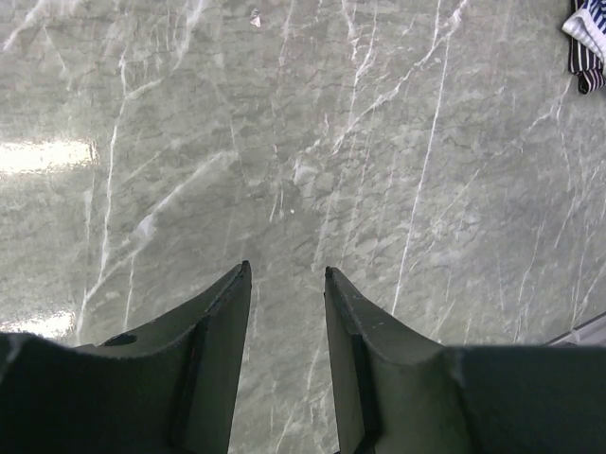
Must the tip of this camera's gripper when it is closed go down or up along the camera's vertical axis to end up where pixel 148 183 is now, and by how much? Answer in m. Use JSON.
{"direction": "up", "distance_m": 0.052}

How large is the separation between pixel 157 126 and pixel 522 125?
43.1 centimetres

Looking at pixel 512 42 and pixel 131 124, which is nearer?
pixel 131 124

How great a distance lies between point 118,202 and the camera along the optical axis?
0.267 m

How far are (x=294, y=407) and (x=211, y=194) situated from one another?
0.704ft

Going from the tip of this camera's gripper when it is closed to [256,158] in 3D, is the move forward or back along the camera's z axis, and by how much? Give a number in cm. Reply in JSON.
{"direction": "forward", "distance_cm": 16.1}

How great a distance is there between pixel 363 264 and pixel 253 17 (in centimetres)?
24.1

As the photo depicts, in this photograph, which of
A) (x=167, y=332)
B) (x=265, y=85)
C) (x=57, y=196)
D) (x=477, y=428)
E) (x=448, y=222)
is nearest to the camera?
(x=477, y=428)

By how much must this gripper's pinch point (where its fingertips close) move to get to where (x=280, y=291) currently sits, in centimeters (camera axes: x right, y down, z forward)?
(-1.3, 3.8, 18.3)

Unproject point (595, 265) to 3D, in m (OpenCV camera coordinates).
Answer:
(0.459, 0.056, 0.573)

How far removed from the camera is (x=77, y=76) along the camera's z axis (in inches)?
9.76

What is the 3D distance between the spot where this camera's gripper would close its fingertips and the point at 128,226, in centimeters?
17.3

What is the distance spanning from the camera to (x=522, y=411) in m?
0.030

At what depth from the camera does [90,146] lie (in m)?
0.255

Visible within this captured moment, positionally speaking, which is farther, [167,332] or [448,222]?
[448,222]

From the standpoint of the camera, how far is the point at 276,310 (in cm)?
33.2

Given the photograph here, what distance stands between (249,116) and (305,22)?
9.9cm

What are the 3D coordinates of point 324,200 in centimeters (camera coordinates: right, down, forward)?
(2.1, -2.6, 34.3)

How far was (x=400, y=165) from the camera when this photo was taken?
380mm

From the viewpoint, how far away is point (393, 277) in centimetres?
39.0

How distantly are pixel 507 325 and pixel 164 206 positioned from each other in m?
0.452

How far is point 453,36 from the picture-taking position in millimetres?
396

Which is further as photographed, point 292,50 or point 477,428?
point 292,50

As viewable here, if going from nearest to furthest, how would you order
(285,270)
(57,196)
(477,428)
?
(477,428) < (57,196) < (285,270)

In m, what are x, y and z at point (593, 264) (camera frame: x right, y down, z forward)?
(0.454, 0.054, 0.570)

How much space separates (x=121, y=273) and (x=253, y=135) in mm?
148

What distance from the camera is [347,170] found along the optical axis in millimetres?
352
